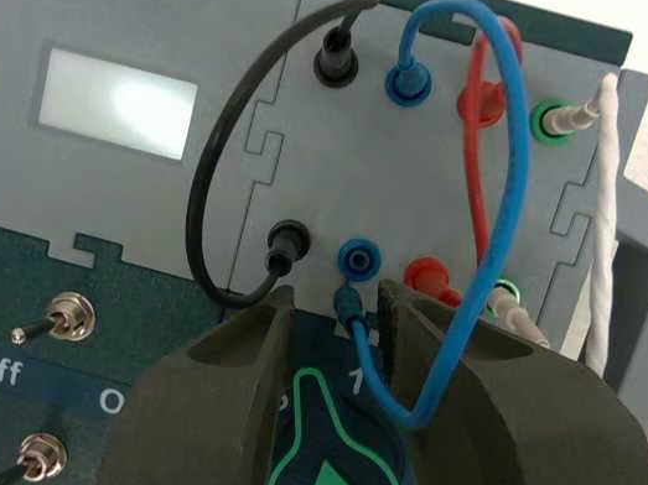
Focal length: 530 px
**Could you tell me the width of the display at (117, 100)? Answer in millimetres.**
It's about 25 millimetres across.

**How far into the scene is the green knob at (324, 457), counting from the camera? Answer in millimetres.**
The camera is 156 millimetres from the green knob at (324, 457).

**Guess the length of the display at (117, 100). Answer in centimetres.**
4.9 centimetres end to end.

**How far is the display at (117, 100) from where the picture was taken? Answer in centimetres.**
It's about 16.6 centimetres away.

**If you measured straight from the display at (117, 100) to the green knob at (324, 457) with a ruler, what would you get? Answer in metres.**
Just about 0.127 metres.

